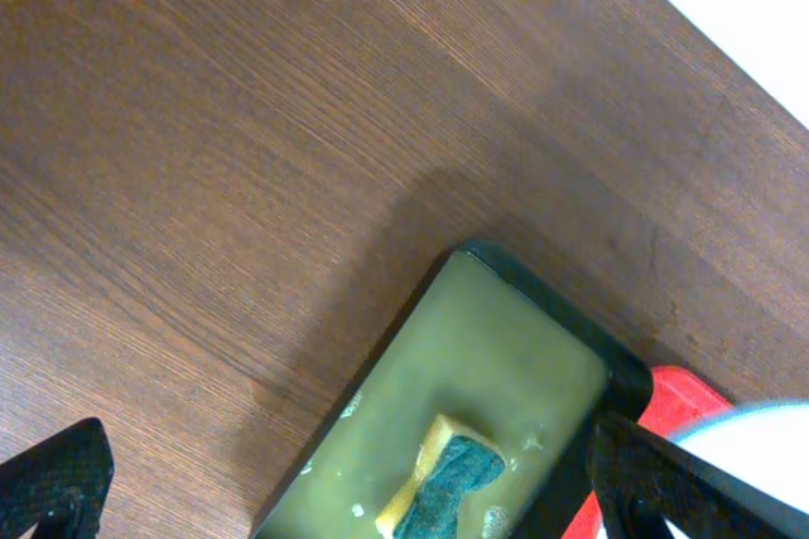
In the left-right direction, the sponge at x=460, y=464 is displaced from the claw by 7.3 centimeters to the right.
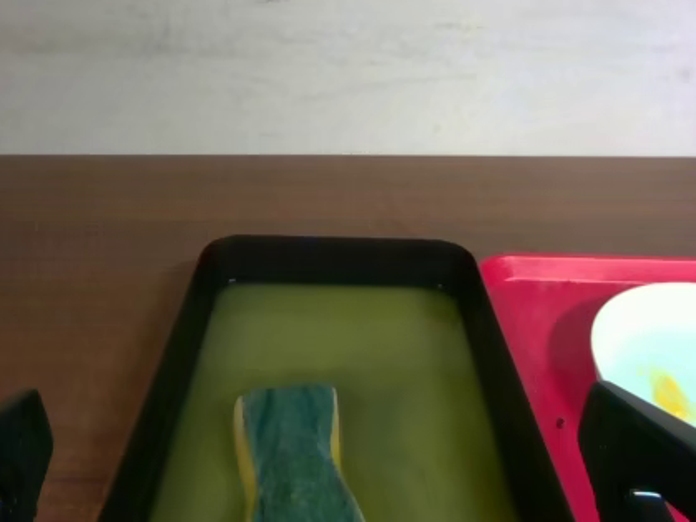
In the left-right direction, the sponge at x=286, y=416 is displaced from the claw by 1.6 centimeters to the left.
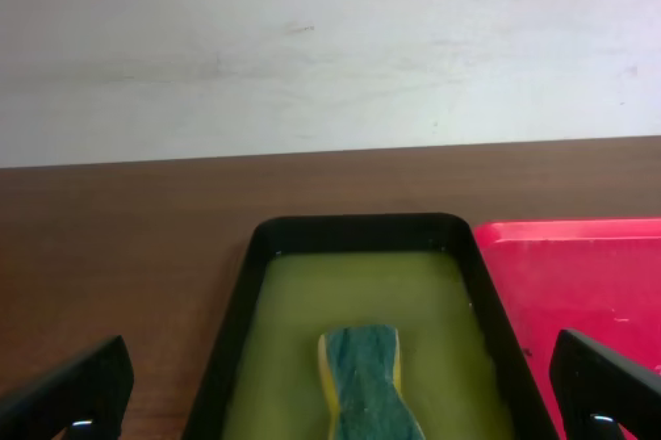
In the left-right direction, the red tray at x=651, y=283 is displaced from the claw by 25.5 centimeters to the right.
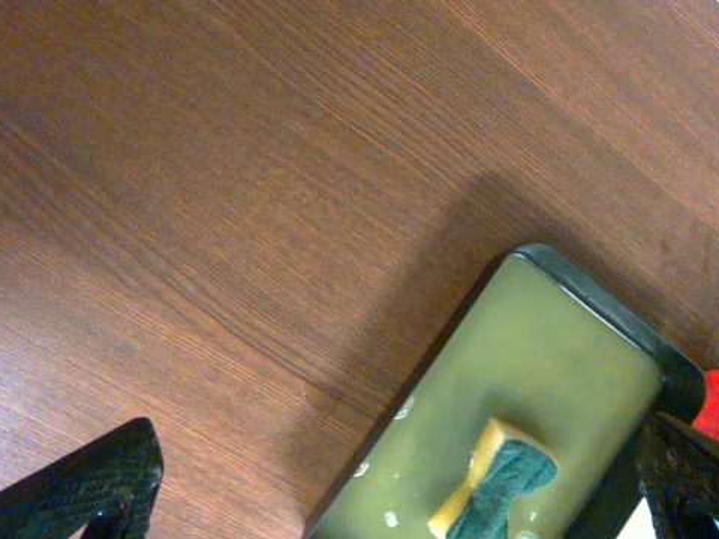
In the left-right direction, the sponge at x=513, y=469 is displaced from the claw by 7.5 centimeters to the right.
